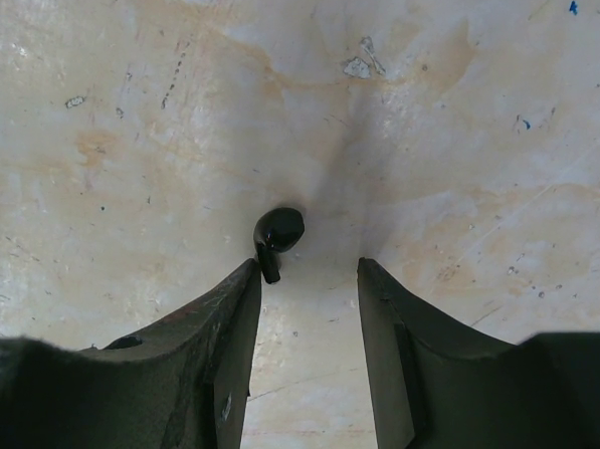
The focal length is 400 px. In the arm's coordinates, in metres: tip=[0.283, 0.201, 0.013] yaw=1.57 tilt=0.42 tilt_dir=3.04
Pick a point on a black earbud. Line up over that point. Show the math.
Black earbud: pixel (277, 233)
Spot straight below the gripper: (311, 261)
Gap right in the image ~ -0.012 m
Gap up in the image ~ 0.016 m
Image right, in the arm's axes = (cos(yaw), sin(yaw)) = (cos(1.57), sin(1.57)) = (0.001, 1.000)
Image up, in the arm's axes = (-sin(yaw), cos(yaw)) = (-1.000, 0.001)
Move = gap right * image right + gap up * image up = -0.012 * (0.001, 1.000) + 0.016 * (-1.000, 0.001) = (-0.016, -0.012) m
Goal = tip + move = (0.283, 0.201) + (-0.016, -0.012) = (0.267, 0.189) m
Distance to move = sqrt((-0.016)**2 + (-0.012)**2) = 0.02000 m
Lined up before moving (within 0.02 m)? 0.02000 >= 0.02, so no
